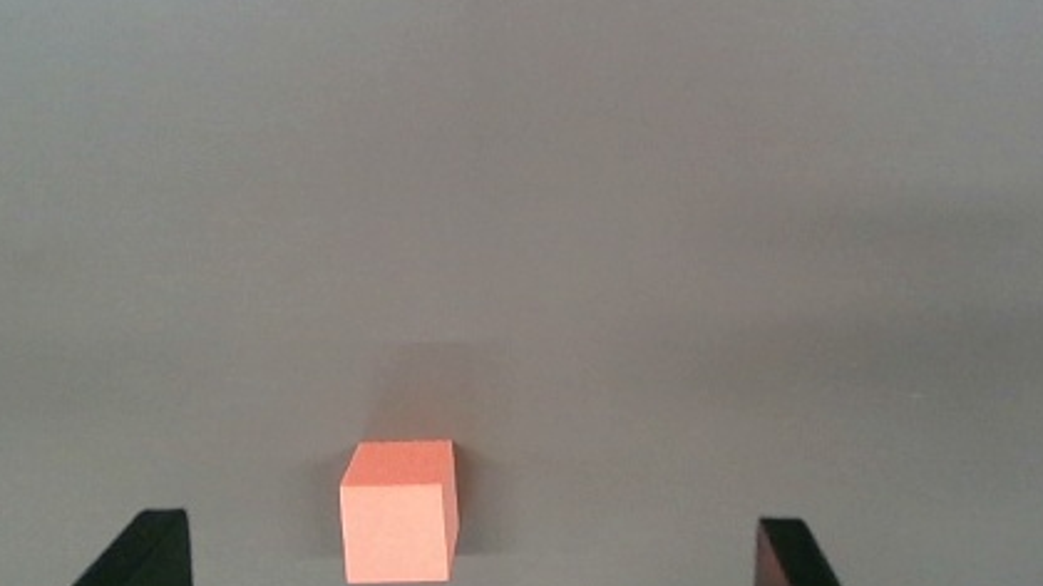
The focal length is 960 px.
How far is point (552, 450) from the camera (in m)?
0.616
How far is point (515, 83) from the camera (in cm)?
56.8
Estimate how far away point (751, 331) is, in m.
0.599
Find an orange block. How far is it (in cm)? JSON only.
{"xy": [398, 490], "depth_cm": 56.1}
